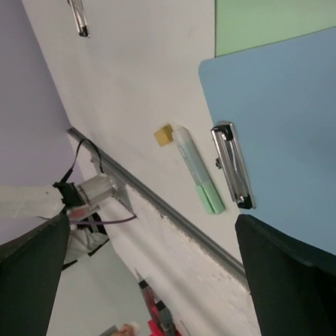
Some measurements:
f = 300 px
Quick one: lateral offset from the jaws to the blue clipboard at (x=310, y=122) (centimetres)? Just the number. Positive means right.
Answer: 11.4
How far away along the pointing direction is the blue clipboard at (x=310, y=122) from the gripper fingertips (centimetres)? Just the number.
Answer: 8.7
